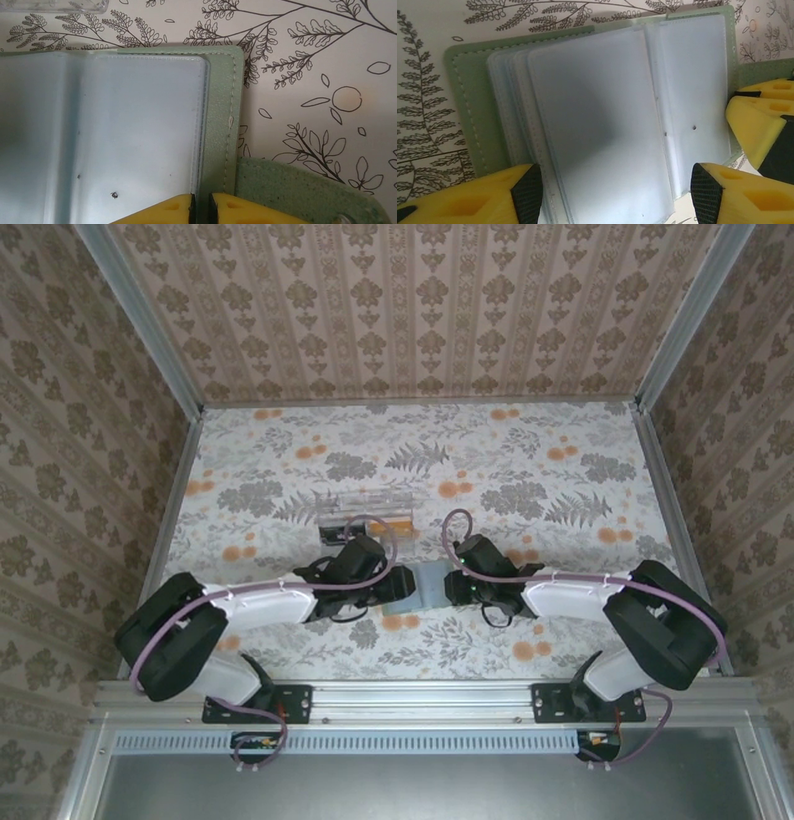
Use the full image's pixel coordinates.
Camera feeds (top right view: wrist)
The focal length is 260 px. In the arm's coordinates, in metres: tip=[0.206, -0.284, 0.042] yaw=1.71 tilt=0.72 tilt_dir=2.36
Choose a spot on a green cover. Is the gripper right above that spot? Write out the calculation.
Green cover: pixel (470, 106)
Spot straight below the gripper: (592, 161)
Gap right in the picture ≈ -0.043 m
Gap up in the picture ≈ 0.026 m
Picture right, in the arm's axes = (cos(yaw), sin(yaw)) = (cos(1.71), sin(1.71)) = (-0.139, 0.990)
Picture up, in the arm's axes = (-sin(yaw), cos(yaw)) = (-0.990, -0.139)
Move = gap right × picture right + gap up × picture up = -0.043 × (-0.139, 0.990) + 0.026 × (-0.990, -0.139) = (-0.020, -0.046) m
New position = tip + move = (0.206, -0.284) + (-0.020, -0.046) = (0.186, -0.330) m
Length of the move = √((-0.020)² + (-0.046)²) = 0.050 m
Lined up (within 0.02 m)? 0.050 ≥ 0.02, so no
